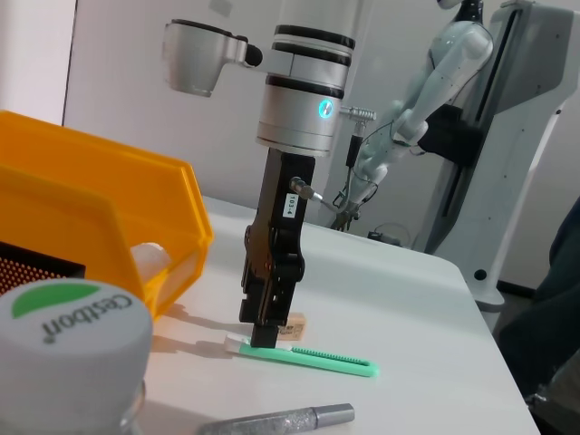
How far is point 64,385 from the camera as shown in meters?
0.10

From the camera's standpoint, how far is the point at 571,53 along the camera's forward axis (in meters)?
1.77

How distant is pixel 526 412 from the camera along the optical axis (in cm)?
45.4

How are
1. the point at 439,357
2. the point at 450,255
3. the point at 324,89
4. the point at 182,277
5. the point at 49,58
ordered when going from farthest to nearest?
the point at 450,255 > the point at 49,58 > the point at 439,357 > the point at 182,277 > the point at 324,89

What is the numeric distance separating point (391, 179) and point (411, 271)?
74.75 inches

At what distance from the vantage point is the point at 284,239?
372 mm

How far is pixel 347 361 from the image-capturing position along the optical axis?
45.1cm

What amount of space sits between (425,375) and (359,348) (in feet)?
0.19

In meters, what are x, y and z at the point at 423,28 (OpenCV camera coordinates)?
(0.621, -0.850, 2.475)

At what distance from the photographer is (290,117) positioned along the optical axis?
34.3 centimetres

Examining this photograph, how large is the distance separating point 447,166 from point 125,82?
4.923 feet

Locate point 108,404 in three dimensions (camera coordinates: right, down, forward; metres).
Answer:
(-0.034, 0.036, 0.108)

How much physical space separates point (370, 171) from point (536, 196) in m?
1.27

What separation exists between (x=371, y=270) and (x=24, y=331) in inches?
23.32

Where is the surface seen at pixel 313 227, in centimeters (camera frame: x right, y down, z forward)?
(4.1, 1.2, 77.6)

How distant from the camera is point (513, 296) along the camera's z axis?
3.00 metres

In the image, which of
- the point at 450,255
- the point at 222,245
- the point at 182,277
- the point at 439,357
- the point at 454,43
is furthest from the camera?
the point at 450,255

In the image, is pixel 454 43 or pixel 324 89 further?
pixel 454 43

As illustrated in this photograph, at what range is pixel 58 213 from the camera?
367 millimetres

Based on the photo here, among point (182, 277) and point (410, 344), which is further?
point (410, 344)

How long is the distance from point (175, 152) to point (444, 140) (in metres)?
1.35

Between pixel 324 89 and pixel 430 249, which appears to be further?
pixel 430 249

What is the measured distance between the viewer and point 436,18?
245.6cm
